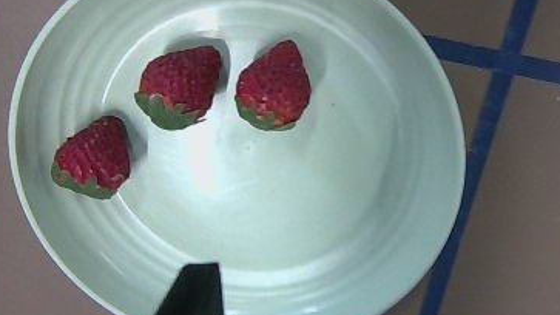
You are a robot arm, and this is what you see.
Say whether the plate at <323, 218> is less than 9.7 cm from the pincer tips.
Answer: no
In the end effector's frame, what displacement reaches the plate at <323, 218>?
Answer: Move 0.046 m left, 0.056 m down and 0.180 m forward.
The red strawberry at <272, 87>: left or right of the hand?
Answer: I'd say left.
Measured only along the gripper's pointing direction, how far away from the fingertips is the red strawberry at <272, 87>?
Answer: About 0.142 m.
